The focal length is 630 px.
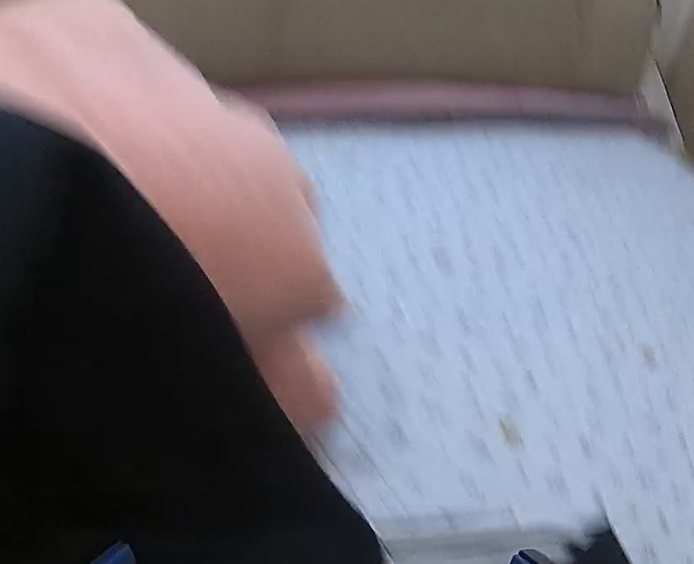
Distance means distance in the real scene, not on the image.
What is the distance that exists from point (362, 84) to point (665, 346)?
0.590 metres

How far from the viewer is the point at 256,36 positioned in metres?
0.814

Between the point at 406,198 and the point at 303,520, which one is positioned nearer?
the point at 303,520

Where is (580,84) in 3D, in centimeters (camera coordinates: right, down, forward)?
(46.5, -40.9, 116.4)

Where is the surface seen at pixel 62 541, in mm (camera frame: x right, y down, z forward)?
(-109, 96, 208)

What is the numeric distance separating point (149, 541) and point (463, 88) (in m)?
0.935

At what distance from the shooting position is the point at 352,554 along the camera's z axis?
0.290 metres

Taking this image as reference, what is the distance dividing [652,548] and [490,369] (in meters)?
0.196

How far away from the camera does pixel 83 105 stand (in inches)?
11.23

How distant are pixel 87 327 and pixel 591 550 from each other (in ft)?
1.085

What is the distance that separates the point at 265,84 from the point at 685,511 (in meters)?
0.755

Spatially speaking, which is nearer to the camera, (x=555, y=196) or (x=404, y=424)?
(x=404, y=424)

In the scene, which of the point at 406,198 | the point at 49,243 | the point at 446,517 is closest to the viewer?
the point at 49,243

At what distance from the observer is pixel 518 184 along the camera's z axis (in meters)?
0.836

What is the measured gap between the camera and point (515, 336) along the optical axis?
54.9 cm

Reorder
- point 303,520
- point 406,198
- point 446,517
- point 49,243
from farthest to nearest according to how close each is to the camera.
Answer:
point 406,198
point 446,517
point 303,520
point 49,243

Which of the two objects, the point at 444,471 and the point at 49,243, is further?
the point at 444,471

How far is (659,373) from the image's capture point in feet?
1.807

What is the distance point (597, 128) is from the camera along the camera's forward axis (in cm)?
117.7

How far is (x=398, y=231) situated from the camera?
65.9 cm

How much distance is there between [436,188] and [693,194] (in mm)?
590

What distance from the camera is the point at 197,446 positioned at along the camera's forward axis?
0.830 feet

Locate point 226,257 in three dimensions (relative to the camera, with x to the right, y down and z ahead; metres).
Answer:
(-0.050, -0.011, 0.263)
